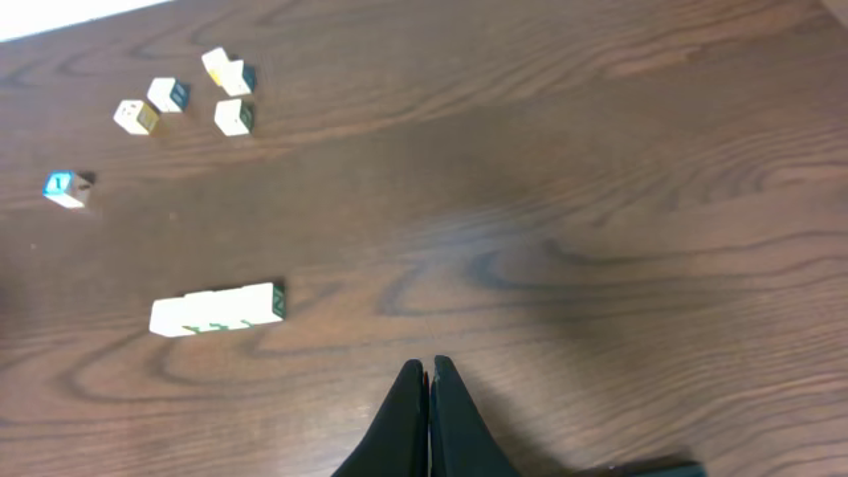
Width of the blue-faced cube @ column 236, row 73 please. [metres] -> 0.042 m
